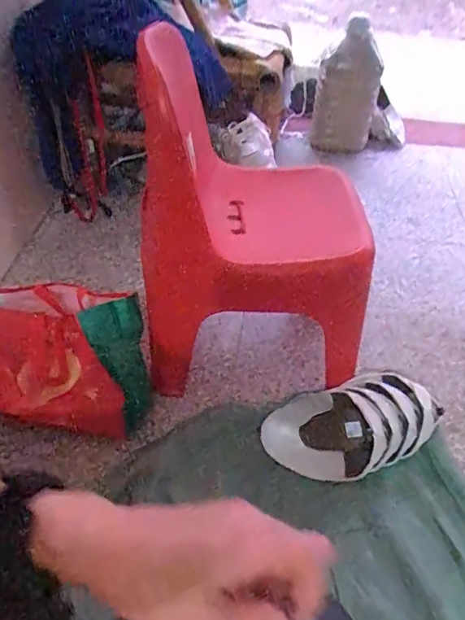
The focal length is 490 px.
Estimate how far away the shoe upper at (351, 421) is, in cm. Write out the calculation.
Edges: (269, 456), (437, 402)
True span ≈ 32.2 cm
Span in pixels = √((437 - 269)² + (456 - 402)²) = 176 px
Distance = focal length × true span / span in pixels = 490 × 32.2 / 176 = 89.6 cm
